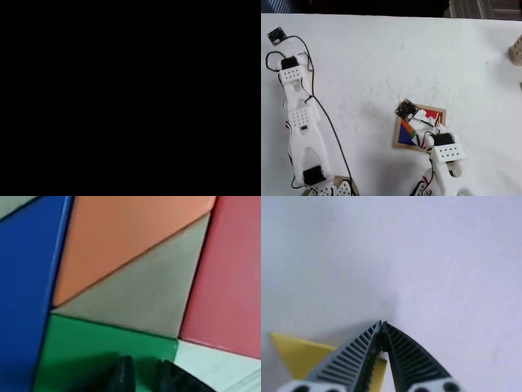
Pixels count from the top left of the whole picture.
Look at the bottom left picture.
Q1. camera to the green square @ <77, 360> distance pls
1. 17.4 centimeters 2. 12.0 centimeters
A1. 2.

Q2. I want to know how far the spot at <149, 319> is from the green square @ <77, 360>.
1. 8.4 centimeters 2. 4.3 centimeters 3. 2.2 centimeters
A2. 3.

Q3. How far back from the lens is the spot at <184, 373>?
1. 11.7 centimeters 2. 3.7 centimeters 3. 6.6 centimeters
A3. 1.

